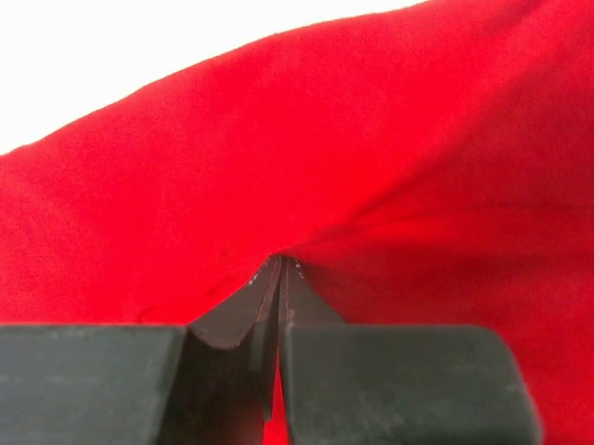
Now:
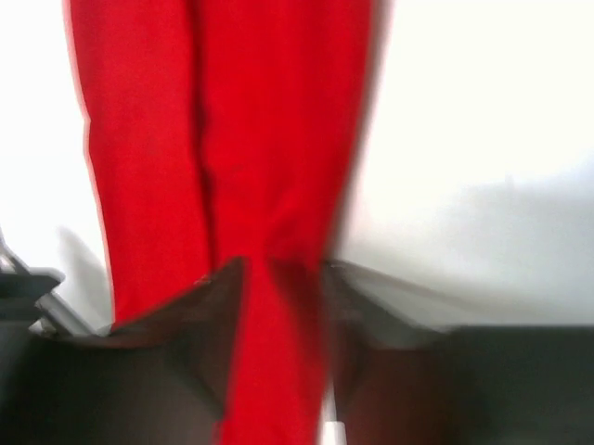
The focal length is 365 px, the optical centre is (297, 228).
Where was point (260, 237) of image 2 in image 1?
out of view
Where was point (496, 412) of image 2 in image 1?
on the gripper
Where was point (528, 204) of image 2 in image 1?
out of view
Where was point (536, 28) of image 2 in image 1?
out of view
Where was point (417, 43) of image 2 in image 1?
out of view
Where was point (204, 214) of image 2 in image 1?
out of view
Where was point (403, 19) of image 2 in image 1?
out of view
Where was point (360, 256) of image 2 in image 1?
out of view
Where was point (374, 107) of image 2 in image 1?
out of view
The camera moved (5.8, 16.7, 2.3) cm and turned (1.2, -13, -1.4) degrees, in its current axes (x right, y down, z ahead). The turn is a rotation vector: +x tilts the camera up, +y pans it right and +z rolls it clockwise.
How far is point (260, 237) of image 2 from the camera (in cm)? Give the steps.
Match in image 1: out of view, so can't triangulate
Estimated depth ≈ 16.6 cm
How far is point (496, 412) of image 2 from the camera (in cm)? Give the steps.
Match in image 1: it moves with the camera, so can't triangulate
Estimated depth ≈ 3.3 cm
